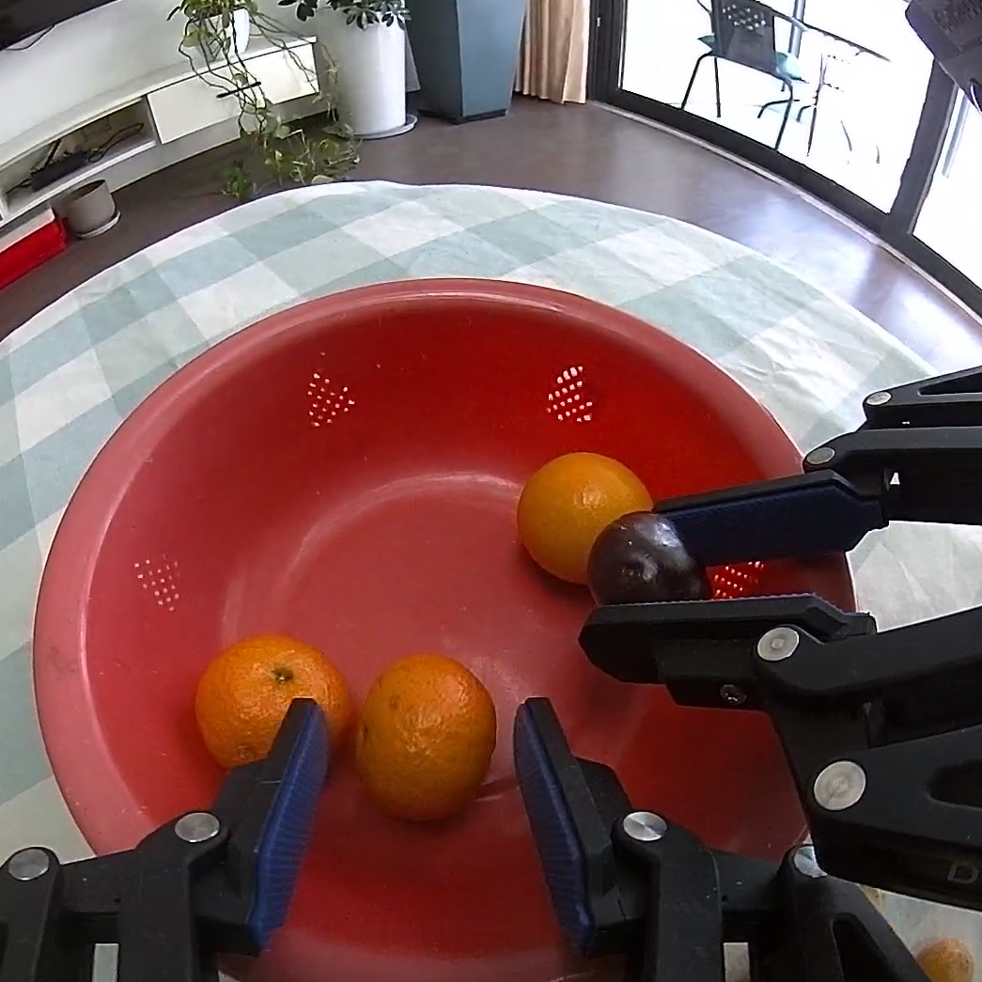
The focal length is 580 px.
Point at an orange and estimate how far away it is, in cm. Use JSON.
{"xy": [426, 734], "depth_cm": 11.7}
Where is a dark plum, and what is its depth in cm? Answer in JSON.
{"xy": [644, 562], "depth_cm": 11.7}
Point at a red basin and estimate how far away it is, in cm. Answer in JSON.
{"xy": [210, 494], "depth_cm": 16.7}
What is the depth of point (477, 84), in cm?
152.4
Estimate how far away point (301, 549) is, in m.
0.186
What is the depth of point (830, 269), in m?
1.155
